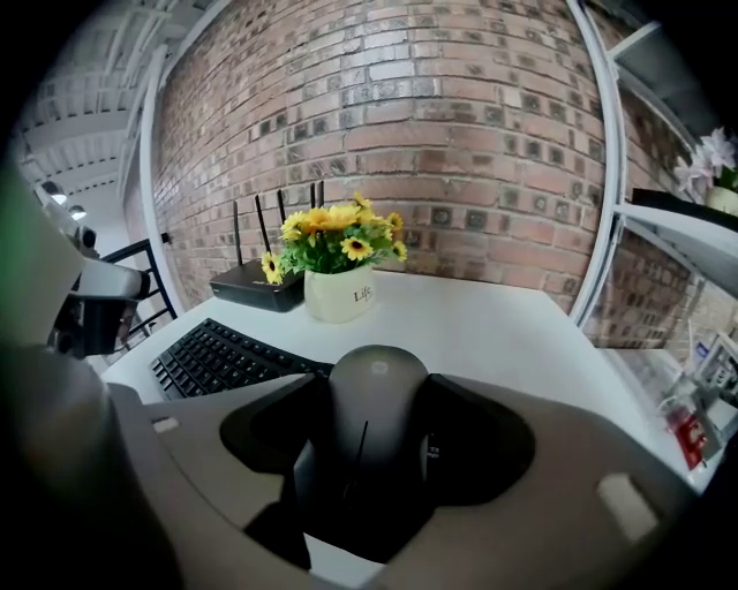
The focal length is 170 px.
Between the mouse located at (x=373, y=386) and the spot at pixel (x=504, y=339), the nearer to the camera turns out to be the mouse located at (x=373, y=386).
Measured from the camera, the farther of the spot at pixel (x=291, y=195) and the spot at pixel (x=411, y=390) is the spot at pixel (x=291, y=195).
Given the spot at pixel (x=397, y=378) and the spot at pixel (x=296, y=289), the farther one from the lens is the spot at pixel (x=296, y=289).
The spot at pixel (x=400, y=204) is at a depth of 15.1 inches.
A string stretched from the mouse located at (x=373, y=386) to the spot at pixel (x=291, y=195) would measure 21.8 inches.
